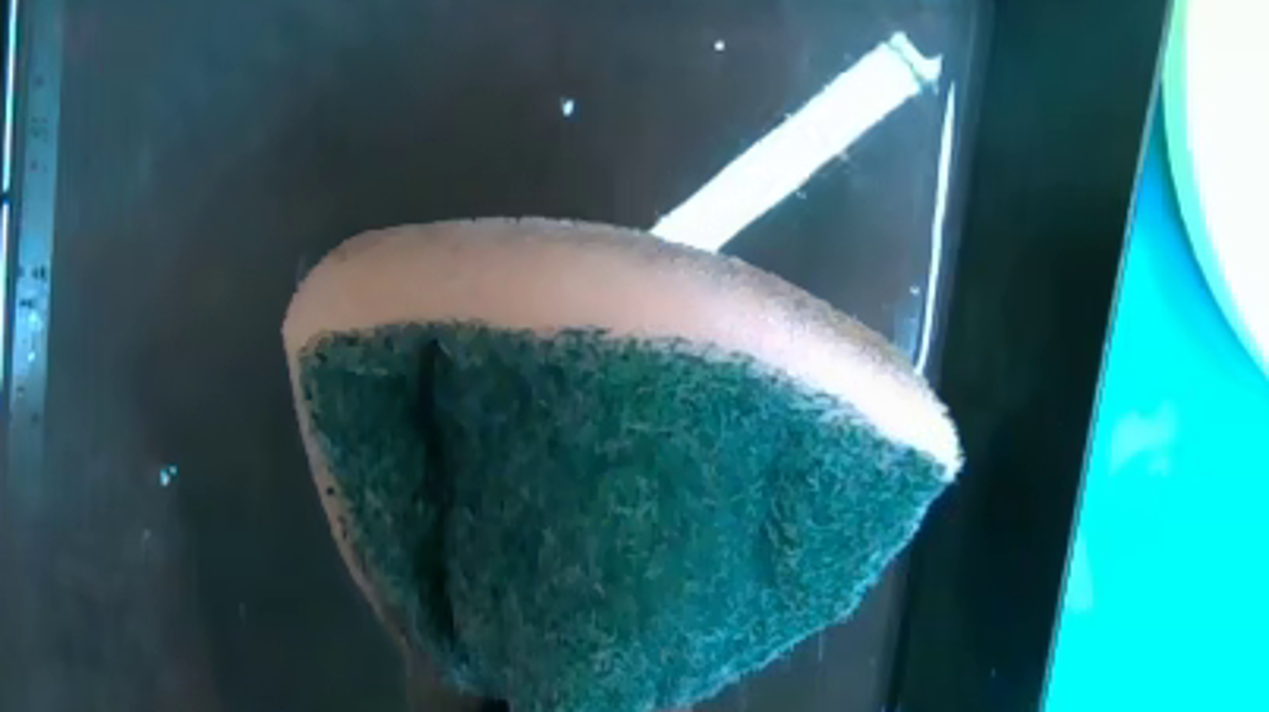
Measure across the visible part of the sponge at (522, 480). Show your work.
Real size ≈ 4.4 cm
Edge pixels: (367, 590), (795, 290)
Size in the image = √((795 − 367)² + (590 − 290)²) = 523 px
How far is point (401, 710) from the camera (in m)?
0.193
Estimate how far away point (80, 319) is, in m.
0.182
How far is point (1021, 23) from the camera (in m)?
0.176
